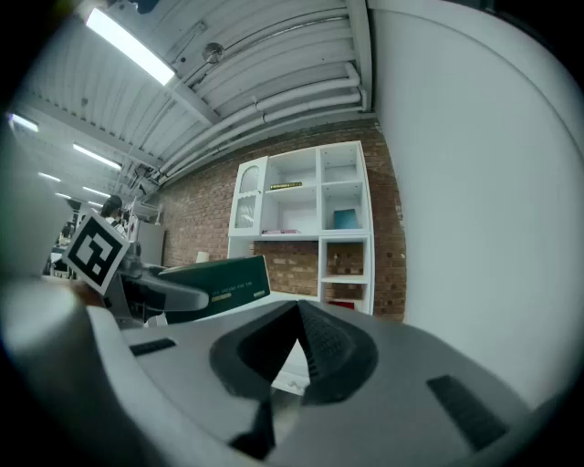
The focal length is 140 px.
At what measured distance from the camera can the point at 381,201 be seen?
97.1 centimetres

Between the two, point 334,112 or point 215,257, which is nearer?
point 334,112

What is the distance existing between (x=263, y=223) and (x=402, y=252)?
104.8 centimetres

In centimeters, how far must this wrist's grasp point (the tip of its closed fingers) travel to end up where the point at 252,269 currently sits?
11.5

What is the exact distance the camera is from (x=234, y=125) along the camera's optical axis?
1.564m

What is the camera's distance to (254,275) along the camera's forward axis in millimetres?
206

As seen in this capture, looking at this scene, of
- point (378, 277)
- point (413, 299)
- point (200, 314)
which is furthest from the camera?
point (378, 277)

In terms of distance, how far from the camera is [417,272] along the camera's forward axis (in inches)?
26.81

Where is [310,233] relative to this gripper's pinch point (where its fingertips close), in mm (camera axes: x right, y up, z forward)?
(105, 44, 700)

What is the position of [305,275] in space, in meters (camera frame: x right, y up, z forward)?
(0.091, -0.348, 1.091)

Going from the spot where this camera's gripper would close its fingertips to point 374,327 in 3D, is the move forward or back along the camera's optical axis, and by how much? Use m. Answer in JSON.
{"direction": "back", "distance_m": 0.049}

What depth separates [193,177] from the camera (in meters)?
2.074

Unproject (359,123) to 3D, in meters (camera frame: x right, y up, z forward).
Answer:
(0.697, 1.154, 1.151)

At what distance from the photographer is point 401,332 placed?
1.89 inches

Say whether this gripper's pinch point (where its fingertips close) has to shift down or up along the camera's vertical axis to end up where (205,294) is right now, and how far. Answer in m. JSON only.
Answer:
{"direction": "down", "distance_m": 0.024}

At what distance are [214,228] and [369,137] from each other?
1.992 meters

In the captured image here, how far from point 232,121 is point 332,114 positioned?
1.134 m

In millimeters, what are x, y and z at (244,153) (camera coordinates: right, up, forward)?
(-673, 1062, 1649)

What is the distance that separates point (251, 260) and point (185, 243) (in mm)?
2250

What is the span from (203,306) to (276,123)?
71.98 inches

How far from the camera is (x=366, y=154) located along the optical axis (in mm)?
1076

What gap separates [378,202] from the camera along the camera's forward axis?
0.980 m

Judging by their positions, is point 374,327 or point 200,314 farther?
point 200,314

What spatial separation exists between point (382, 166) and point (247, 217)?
1.205 m

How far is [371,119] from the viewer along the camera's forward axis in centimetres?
111.0

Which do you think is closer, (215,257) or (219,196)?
(215,257)

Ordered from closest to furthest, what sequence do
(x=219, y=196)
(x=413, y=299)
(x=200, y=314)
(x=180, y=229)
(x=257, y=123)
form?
1. (x=200, y=314)
2. (x=413, y=299)
3. (x=257, y=123)
4. (x=219, y=196)
5. (x=180, y=229)
